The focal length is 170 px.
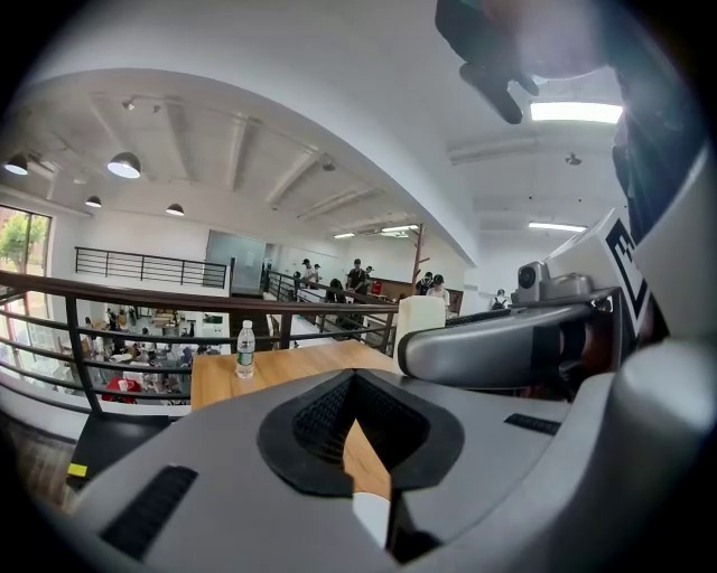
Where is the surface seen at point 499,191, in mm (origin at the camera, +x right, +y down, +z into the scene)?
(2819, -1860, 2469)

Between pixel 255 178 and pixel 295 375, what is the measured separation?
535.7 cm

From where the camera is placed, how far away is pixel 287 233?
590.5 centimetres

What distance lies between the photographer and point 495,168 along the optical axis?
1981 mm

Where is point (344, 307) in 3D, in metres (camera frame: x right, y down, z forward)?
(-0.081, 0.154, 1.231)

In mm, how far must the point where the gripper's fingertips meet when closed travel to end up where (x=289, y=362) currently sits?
759

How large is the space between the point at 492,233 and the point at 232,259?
7.961m

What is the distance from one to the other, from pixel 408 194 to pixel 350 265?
5.163 meters

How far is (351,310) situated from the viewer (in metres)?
1.245

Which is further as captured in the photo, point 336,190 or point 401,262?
point 401,262

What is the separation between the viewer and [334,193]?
14.090ft

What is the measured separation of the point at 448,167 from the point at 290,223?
5421 mm

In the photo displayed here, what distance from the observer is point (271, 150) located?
2.834 metres

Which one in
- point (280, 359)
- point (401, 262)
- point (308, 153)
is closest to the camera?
point (280, 359)

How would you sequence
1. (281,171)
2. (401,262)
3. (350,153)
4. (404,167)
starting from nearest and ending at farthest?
1. (350,153)
2. (404,167)
3. (281,171)
4. (401,262)

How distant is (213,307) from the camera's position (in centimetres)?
67.7

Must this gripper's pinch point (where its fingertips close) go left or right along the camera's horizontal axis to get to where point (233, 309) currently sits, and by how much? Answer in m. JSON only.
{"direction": "left", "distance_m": 0.625}

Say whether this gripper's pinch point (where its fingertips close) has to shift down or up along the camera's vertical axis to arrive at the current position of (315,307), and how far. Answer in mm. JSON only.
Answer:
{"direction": "down", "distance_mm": 83}

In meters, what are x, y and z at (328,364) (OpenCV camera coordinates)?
(-0.132, 0.387, 0.787)

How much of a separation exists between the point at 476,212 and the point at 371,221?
2981 millimetres

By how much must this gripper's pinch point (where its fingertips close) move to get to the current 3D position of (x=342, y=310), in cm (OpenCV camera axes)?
(-10.2, 11.9, 107.8)

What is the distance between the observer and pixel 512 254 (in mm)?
3352

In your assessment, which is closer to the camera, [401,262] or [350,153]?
[350,153]

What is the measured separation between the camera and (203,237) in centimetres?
436.9

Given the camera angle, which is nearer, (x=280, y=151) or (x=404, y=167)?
(x=404, y=167)

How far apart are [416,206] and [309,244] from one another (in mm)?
5049

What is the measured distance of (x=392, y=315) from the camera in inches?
73.36
